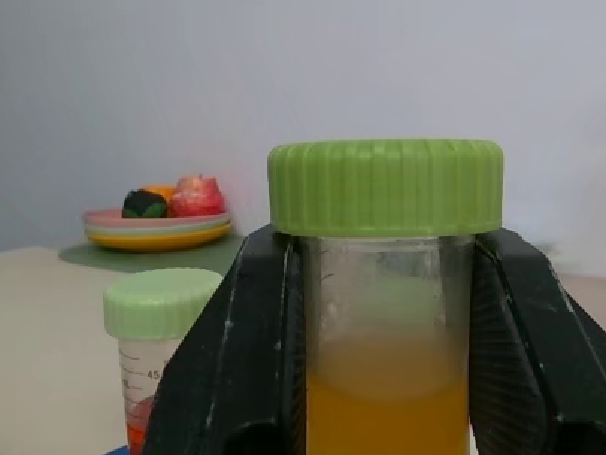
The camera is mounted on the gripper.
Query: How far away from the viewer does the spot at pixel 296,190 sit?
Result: ~3.1 in
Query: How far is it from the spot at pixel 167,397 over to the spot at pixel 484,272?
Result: ~1.8 in
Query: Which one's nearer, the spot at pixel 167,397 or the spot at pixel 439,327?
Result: the spot at pixel 167,397
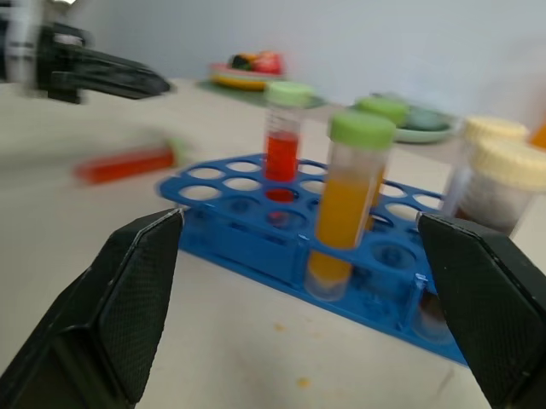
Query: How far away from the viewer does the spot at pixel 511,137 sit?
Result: ~7.6 in
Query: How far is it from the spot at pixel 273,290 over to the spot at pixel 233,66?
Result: ~27.9 in
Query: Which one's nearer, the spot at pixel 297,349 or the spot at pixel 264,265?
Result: the spot at pixel 297,349
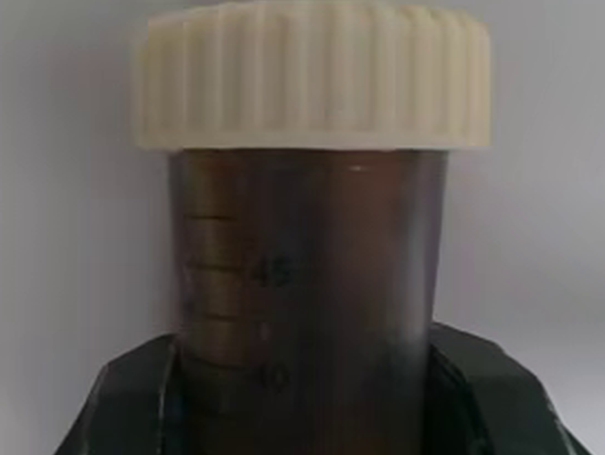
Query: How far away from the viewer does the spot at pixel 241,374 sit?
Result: ~3.1 in
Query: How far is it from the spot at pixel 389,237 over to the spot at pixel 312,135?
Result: ~0.5 in
